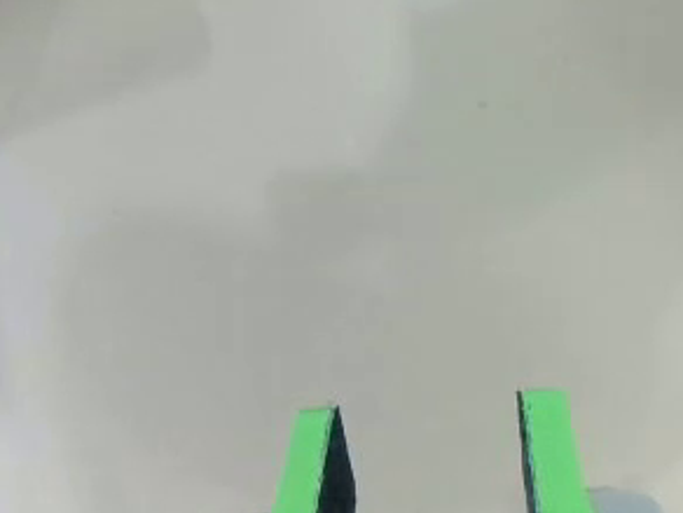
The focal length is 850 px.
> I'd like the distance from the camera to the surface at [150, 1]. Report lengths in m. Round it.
0.26m
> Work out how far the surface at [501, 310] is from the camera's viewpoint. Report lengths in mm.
280mm
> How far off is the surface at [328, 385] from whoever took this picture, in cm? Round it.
30cm
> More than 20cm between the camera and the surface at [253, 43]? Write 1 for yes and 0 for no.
1
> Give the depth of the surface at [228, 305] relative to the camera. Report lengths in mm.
296mm
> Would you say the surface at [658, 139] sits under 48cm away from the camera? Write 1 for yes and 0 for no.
1
